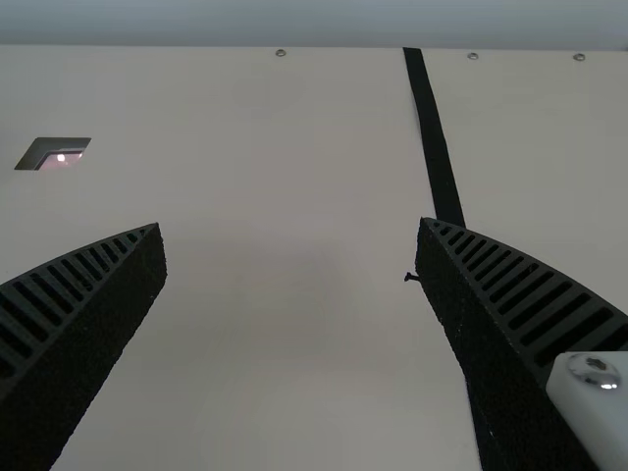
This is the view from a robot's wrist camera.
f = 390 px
1. Checking: how far is the point at (46, 253) from my camera right now?
32.7 cm
2. Checking: how far is the point at (251, 350) from my camera right now?
27.4 cm
3. Checking: how far is the point at (329, 272) from my camera right now?
31.3 cm
4. Checking: how far is the point at (258, 282) from my camera right now?
30.8 cm
5. Checking: how far is the point at (466, 406) from my camera right now?
25.1 cm
6. Checking: how far is the point at (579, 147) from my camera right now?
40.3 cm
7. For this image, determine the depth of the point at (346, 387).
25.9 cm
